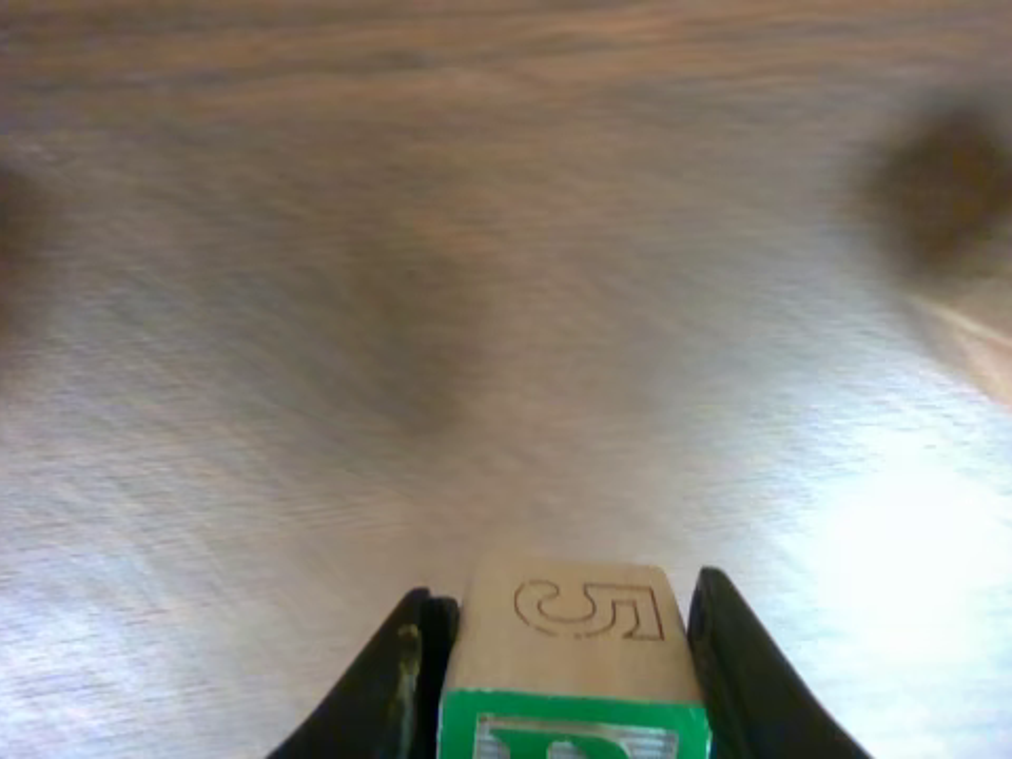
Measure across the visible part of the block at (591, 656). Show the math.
True span ≈ 2.8 cm
Endpoints: (452, 656), (690, 656)
Apparent span = 690 − 452 = 238 px
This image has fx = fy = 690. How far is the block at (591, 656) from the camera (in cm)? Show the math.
Depth = focal length × true span / apparent span = 690 × 2.8 / 238 = 8.1 cm
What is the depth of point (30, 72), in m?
0.104
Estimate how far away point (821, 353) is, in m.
0.135
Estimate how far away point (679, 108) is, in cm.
11.6
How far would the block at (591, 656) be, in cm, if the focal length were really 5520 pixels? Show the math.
Depth = focal length × true span / apparent span = 5520 × 2.8 / 238 = 64.9 cm
